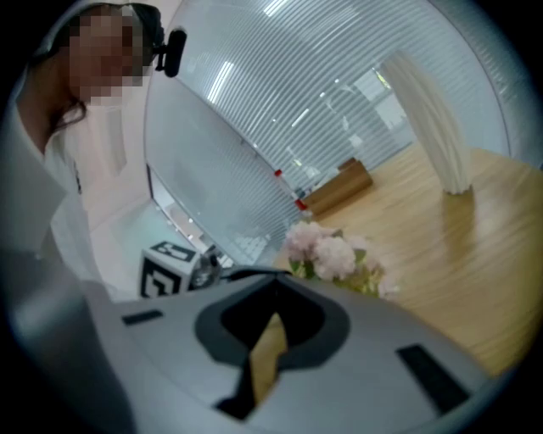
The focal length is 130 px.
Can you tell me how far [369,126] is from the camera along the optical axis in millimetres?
328

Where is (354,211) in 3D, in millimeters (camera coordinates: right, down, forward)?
(204, -9, 292)

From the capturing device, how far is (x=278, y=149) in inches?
20.36

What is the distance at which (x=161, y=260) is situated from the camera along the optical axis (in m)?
0.10

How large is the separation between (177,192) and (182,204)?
0.14 metres

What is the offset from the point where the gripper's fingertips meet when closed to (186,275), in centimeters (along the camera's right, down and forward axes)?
(-7.4, 0.3, -0.7)

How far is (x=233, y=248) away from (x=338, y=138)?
3.789ft

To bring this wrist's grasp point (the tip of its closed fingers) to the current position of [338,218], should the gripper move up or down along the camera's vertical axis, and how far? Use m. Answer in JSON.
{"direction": "up", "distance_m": 0.044}

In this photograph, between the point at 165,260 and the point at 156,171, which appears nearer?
the point at 165,260

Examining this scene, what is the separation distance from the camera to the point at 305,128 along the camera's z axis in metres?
0.43

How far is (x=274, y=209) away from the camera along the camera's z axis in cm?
69.9

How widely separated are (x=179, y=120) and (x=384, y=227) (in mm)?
1146

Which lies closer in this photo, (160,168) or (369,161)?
(369,161)

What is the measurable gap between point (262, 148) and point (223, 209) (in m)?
0.55

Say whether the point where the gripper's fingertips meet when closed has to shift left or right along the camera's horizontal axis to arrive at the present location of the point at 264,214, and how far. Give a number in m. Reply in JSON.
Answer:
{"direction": "left", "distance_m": 0.046}

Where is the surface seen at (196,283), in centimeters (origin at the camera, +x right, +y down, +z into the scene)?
(-8.8, 7.9, 12.4)

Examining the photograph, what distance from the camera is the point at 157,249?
0.11 m

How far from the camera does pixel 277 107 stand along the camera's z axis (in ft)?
1.37

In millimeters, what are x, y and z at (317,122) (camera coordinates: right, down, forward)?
(164, -341, 398)

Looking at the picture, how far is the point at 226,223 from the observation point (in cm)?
98.5

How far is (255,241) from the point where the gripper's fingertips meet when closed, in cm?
85.0

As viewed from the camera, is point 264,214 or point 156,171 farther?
point 156,171

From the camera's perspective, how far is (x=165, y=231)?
1704mm

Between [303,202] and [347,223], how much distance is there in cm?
19.4

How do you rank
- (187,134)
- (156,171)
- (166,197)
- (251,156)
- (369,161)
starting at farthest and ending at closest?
(166,197) → (156,171) → (187,134) → (251,156) → (369,161)

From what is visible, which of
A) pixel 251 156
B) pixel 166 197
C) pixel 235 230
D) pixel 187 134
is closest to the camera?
pixel 251 156

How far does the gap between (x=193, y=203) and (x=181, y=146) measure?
0.52m
